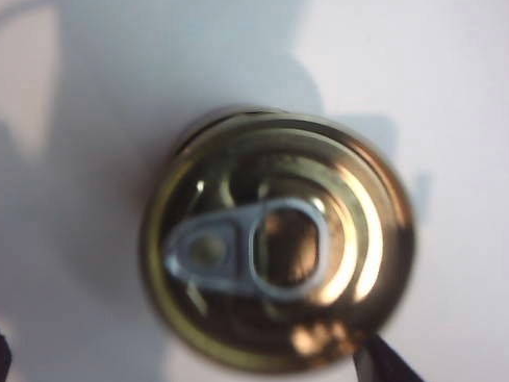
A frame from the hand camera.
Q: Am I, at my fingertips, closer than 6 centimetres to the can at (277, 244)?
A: Yes.
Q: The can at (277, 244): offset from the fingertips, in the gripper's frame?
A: 1.8 centimetres to the right, 2.1 centimetres up, 0.7 centimetres forward.
